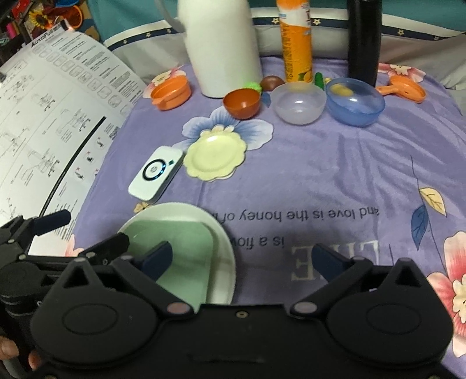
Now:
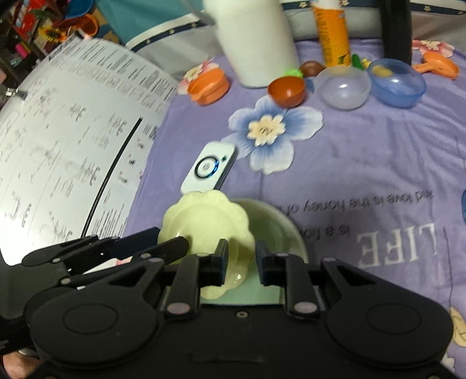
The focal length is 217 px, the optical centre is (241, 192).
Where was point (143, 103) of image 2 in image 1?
[109, 102]
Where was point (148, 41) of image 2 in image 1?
[124, 41]
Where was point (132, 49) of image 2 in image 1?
[108, 48]
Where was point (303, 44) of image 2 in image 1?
[269, 59]
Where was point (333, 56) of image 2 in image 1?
[293, 72]
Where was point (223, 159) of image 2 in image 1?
[170, 163]
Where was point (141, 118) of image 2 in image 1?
[105, 117]
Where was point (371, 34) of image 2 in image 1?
[338, 55]
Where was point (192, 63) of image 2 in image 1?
[162, 68]
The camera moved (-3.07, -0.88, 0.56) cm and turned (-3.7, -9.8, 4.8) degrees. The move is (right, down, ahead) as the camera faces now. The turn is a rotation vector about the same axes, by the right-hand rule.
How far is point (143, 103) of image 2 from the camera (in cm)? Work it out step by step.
Same point in image 1: (109, 102)
Lens distortion: too large to triangulate
Depth by eye ≈ 50.6 cm
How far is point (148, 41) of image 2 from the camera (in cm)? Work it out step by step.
Same point in image 1: (124, 41)
Lens distortion: too large to triangulate
Depth by eye ≈ 49.5 cm
